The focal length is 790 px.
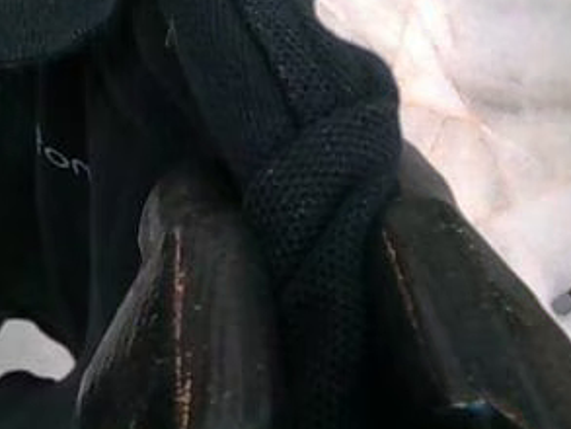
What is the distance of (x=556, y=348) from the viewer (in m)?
0.064

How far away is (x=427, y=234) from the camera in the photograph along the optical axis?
6.8 centimetres

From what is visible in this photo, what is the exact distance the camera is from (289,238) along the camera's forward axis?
0.228 ft

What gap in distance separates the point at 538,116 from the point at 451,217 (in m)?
1.162

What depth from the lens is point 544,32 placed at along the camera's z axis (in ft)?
3.991

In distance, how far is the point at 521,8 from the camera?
3.990 feet

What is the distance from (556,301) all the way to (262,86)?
108.7cm

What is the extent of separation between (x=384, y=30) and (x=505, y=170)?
0.259 meters

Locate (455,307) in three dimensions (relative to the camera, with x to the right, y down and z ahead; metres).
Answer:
(0.013, 0.007, 0.063)

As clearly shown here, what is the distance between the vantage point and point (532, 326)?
0.064 meters

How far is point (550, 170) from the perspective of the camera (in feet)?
3.779

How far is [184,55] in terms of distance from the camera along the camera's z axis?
0.080 meters

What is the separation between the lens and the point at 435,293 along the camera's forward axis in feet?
0.208

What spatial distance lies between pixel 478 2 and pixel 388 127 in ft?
3.905

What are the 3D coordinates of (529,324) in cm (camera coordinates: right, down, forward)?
(1.9, 0.9, 6.4)

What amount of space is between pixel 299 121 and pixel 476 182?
3.497 ft

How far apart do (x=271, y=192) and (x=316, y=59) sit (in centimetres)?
1.5

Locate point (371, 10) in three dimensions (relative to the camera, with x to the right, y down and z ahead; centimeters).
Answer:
(12.0, -29.0, 113.0)
